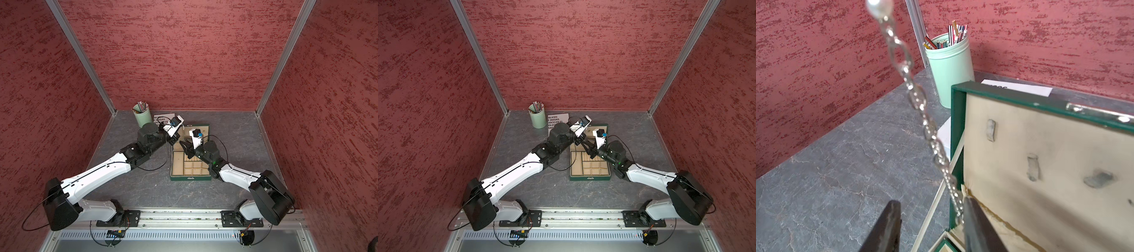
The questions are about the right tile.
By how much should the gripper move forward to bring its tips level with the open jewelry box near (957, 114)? 4.3 in.
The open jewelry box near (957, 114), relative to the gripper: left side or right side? Right.
